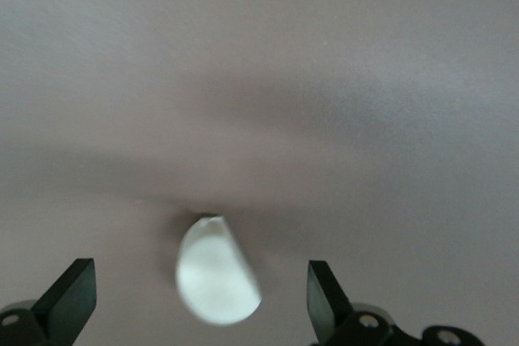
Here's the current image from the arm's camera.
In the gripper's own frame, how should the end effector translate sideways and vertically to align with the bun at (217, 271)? 0.6 centimeters to the right / 2.2 centimeters down
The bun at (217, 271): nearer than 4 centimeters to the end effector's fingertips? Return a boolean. False
